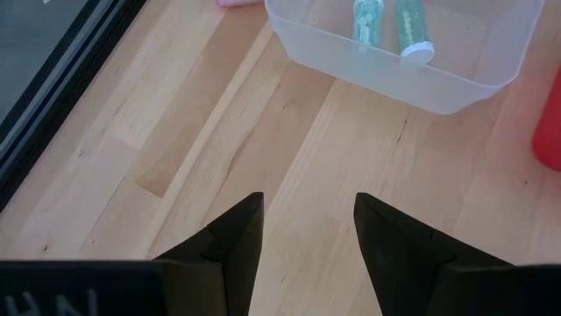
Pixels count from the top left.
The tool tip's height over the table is 13.2 cm.
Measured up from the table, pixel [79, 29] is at 1.5 cm.
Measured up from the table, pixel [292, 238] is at 0.0 cm.
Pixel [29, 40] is 1.6 cm above the table.
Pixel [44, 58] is 1.6 cm above the table.
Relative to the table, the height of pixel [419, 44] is 3.1 cm.
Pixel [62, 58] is 1.5 cm above the table.
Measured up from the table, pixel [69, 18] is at 1.7 cm.
